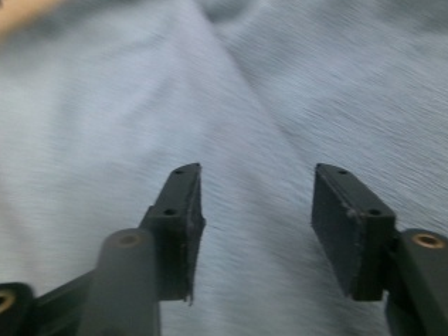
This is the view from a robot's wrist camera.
Not the pixel distance, the real one: how far is the cloth @ (356, 84) from the surface at (50, 73)?
A. 26.2 centimetres
B. 56.4 centimetres
A

which one is more distant the surface at (156, 44) or the surface at (290, 241)
A. the surface at (156, 44)
B. the surface at (290, 241)
A

Which sits in front relative to the camera, the surface at (50, 73) or the surface at (201, 114)?
A. the surface at (50, 73)
B. the surface at (201, 114)
B

Verify: the surface at (305, 47) has smaller depth from the camera than the surface at (309, 247).
A. No
B. Yes
A

what depth is the cloth @ (356, 84) at
A. 9.4 centimetres
B. 73.0 centimetres
C. 18.6 centimetres
D. 36.9 centimetres
C

Could you estimate how far the surface at (375, 199) is from the camera?
A. 4.4 centimetres
B. 1.4 centimetres
C. 2.5 centimetres
D. 7.8 centimetres
D

Distance from the surface at (156, 44) to the surface at (290, 241)?
A. 9.7 centimetres
B. 42.2 centimetres
C. 20.2 centimetres
D. 88.3 centimetres
C

